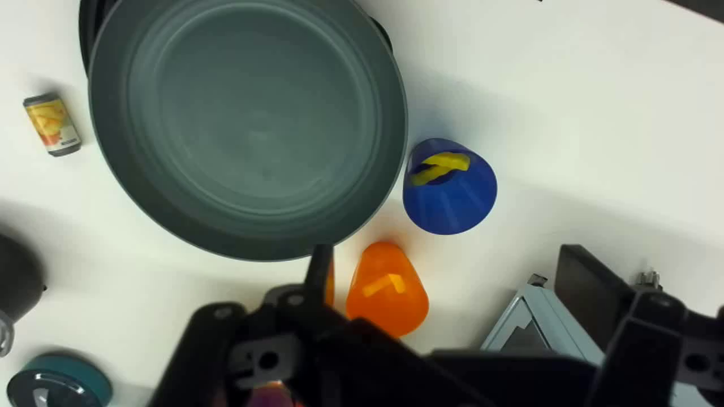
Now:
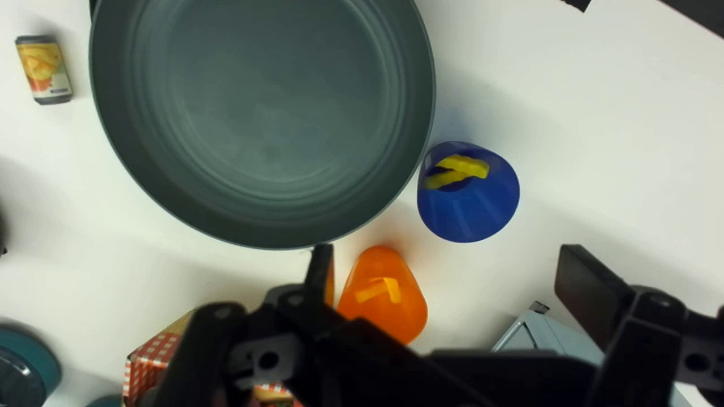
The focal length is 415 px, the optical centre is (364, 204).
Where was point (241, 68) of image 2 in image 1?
[227, 99]
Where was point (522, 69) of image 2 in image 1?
[489, 63]
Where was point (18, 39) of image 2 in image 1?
[26, 102]
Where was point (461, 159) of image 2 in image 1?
[443, 155]
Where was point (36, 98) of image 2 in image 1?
[50, 152]
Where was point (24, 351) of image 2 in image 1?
[76, 373]
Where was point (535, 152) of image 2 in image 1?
[513, 137]
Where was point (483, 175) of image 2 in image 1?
[464, 168]
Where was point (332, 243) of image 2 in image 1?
[333, 246]
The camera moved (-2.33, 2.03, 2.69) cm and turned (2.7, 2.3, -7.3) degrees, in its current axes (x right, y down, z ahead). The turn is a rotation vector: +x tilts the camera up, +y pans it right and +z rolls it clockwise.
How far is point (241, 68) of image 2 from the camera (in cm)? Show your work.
Match in image 1: (227, 99)
Lens distortion: small
Without the rotation = (227, 99) rotated by (-2.7, -2.3, 7.3) degrees = (223, 101)
Parallax in y = 101 - 68 = 33 px
Pixels from centre = 101 - 204 = -103 px
Depth = (focal length · move down - pixels from centre · move ahead) / parallax = (415 · 2.03 - (-103) · 2.69) / 33 = (842.45 - (-277.07)) / 33 = 1119.52 / 33 = 33.9 cm
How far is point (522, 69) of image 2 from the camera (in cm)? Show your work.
Match in image 1: (489, 63)
Lens distortion: small
Without the rotation = (489, 63) rotated by (-2.7, -2.3, 7.3) degrees = (485, 101)
Parallax in x = 485 - 522 = -37 px
Pixels from centre = 485 - 364 = 121 px
Depth = (focal length · move right - pixels from centre · move ahead) / parallax = (415 · (-2.33) - 121 · 2.69) / (-37) = (-966.95 - 325.49) / (-37) = -1292.44 / (-37) = 34.9 cm
